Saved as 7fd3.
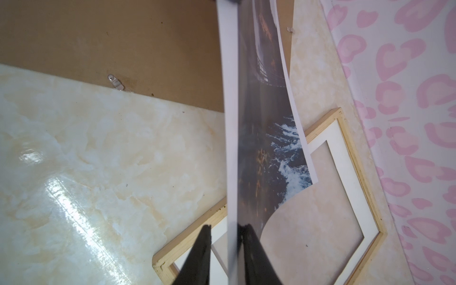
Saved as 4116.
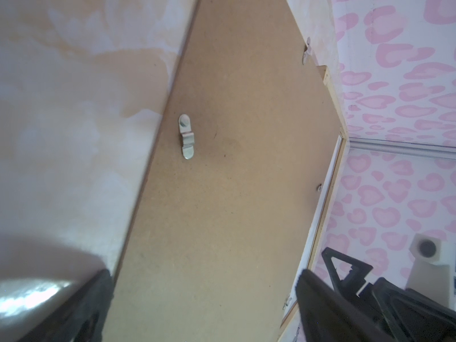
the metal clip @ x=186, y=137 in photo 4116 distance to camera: 109 mm
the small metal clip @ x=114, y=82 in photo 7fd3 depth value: 200 mm
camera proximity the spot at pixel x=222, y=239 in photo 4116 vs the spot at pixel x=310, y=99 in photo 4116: the spot at pixel x=222, y=239 in photo 4116
